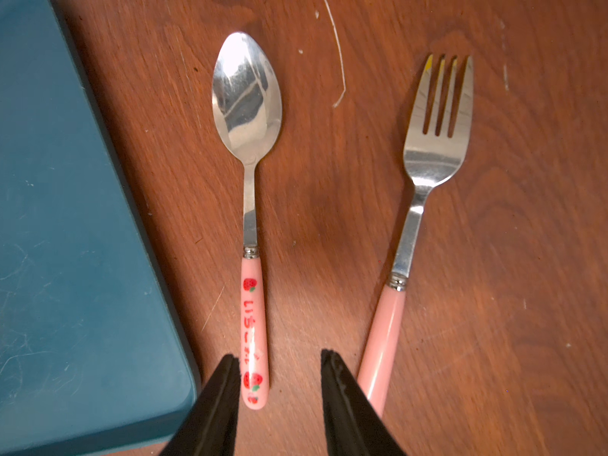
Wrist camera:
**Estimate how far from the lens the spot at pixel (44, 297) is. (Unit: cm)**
Somewhere near 15.3 cm.

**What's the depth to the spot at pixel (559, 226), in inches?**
Somewhere near 4.7 in.

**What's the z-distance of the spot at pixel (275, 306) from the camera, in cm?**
The camera is 13.9 cm from the spot at pixel (275, 306).

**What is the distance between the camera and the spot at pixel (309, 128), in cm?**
It's roughly 12.5 cm from the lens.

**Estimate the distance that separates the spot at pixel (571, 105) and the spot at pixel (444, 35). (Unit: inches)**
About 2.3 in.

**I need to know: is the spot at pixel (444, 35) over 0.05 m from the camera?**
Yep

